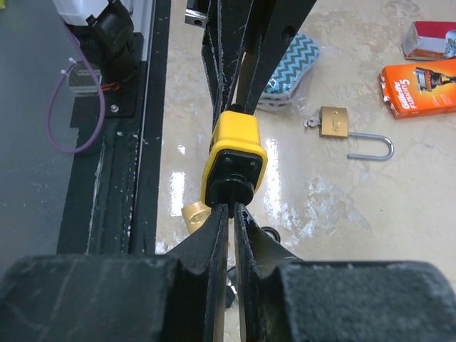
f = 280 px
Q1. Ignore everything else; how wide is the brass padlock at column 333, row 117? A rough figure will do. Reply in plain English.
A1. 5 centimeters, roughly.

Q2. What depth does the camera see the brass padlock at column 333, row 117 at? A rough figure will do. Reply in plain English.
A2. About 49 centimeters.

